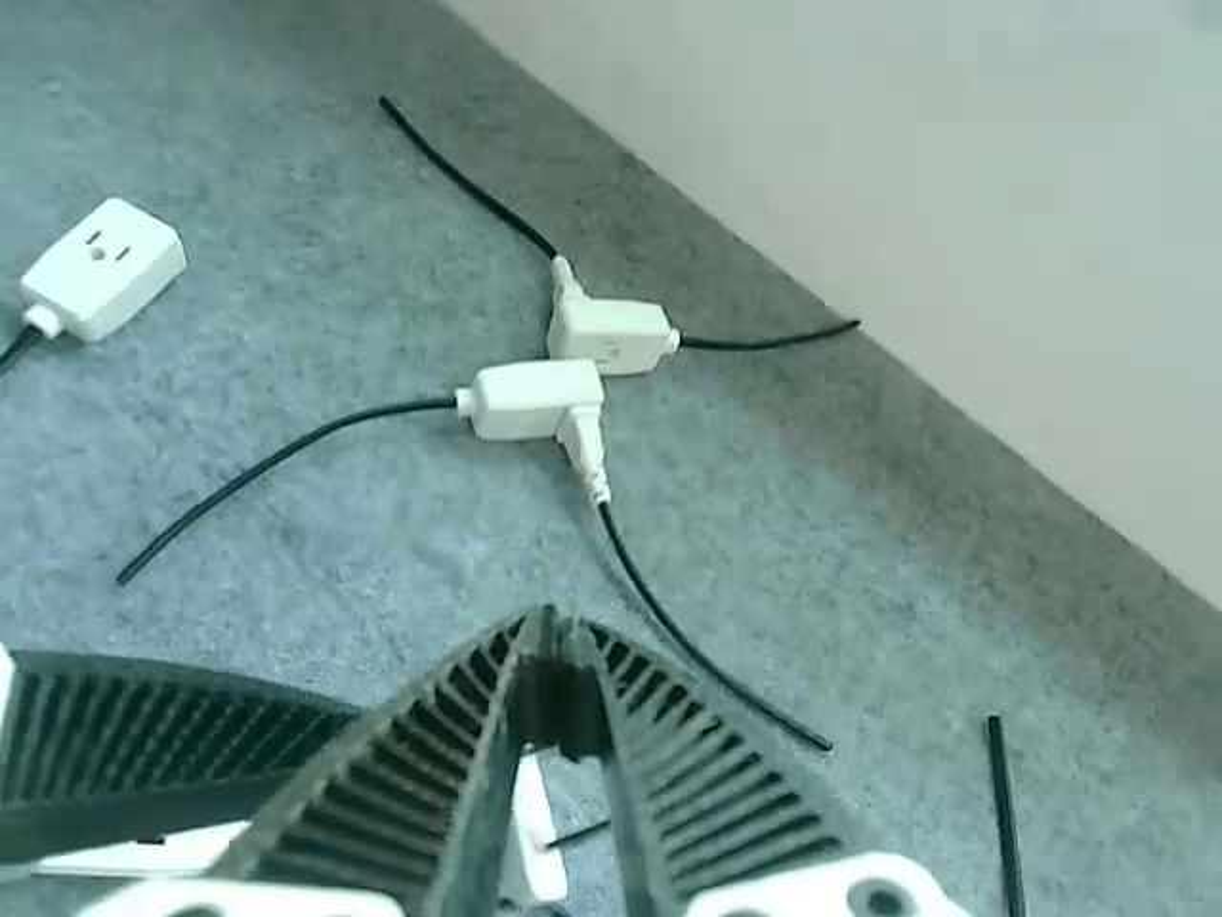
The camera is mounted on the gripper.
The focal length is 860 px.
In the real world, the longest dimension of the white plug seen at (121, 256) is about 6 centimetres.
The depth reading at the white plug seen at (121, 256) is 30 centimetres.
